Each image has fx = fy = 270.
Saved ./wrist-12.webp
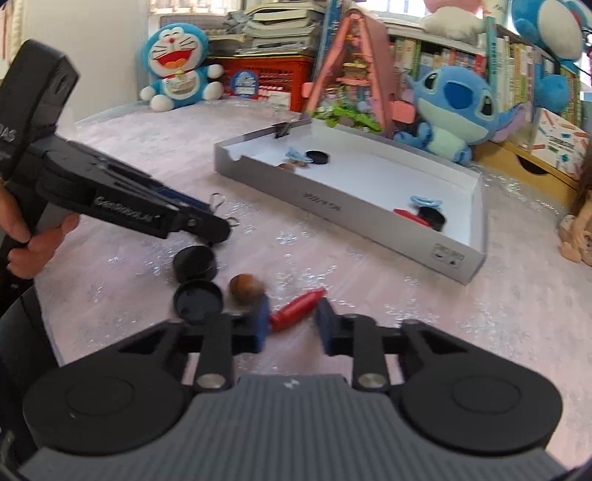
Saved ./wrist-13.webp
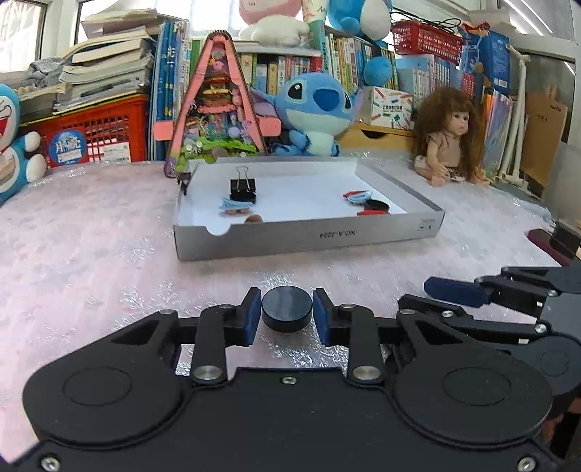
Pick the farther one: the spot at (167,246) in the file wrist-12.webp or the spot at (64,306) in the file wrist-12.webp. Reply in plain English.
As for the spot at (167,246) in the file wrist-12.webp and the spot at (64,306) in the file wrist-12.webp, the farther away is the spot at (167,246) in the file wrist-12.webp.
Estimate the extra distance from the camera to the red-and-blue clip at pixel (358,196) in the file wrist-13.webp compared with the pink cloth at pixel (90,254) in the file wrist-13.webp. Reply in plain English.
The offset in depth of the red-and-blue clip at pixel (358,196) in the file wrist-13.webp relative to the pink cloth at pixel (90,254) in the file wrist-13.webp is 6.0 in.
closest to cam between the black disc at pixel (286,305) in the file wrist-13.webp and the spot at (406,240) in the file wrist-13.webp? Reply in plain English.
From the camera's viewpoint, the closer of the black disc at pixel (286,305) in the file wrist-13.webp and the spot at (406,240) in the file wrist-13.webp is the black disc at pixel (286,305) in the file wrist-13.webp.
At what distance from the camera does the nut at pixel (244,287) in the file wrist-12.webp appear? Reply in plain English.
From the lens, the nut at pixel (244,287) in the file wrist-12.webp is about 6.7 in away.
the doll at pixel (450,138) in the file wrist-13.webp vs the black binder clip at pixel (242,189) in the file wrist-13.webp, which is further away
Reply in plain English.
Of the doll at pixel (450,138) in the file wrist-13.webp and the black binder clip at pixel (242,189) in the file wrist-13.webp, the one with the larger depth is the doll.
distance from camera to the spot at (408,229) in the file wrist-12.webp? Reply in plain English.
The scene depth at the spot at (408,229) in the file wrist-12.webp is 8.3 in.
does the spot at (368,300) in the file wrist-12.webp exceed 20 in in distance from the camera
No
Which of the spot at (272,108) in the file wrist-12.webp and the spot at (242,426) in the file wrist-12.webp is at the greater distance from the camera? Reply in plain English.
Of the pair the spot at (272,108) in the file wrist-12.webp and the spot at (242,426) in the file wrist-12.webp, the one farther out is the spot at (272,108) in the file wrist-12.webp.
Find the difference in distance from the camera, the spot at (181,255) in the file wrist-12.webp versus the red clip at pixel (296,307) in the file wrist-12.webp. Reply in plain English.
The range offset of the spot at (181,255) in the file wrist-12.webp beyond the red clip at pixel (296,307) in the file wrist-12.webp is 1.0 in.
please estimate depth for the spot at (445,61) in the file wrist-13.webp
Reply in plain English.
The spot at (445,61) in the file wrist-13.webp has a depth from the camera of 22.2 in.
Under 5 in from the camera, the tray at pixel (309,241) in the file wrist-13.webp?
No
